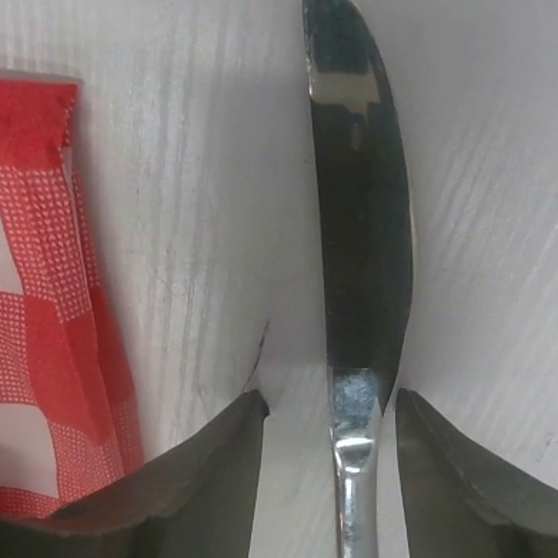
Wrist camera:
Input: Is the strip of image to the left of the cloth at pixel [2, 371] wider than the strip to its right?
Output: no
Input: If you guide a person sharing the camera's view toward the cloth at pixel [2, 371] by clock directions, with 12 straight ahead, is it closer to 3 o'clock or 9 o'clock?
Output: 9 o'clock
